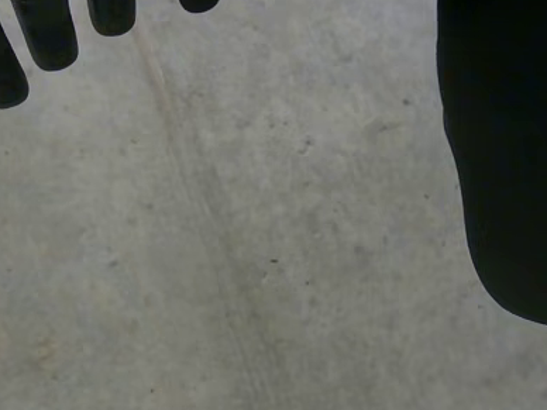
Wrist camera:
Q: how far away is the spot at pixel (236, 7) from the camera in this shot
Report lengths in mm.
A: From the lens, the spot at pixel (236, 7) is about 845 mm away.
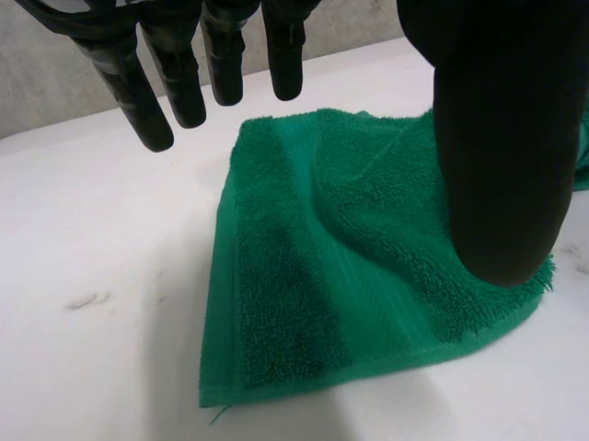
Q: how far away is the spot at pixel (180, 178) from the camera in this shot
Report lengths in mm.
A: From the lens, the spot at pixel (180, 178) is about 402 mm away.
